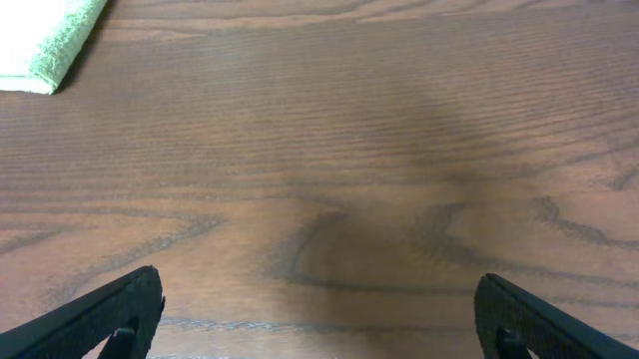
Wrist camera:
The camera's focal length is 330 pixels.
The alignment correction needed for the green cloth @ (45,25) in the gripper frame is 24 centimeters left and 8 centimeters up.
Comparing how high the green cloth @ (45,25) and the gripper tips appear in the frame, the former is higher.
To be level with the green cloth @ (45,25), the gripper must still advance 23 centimeters.
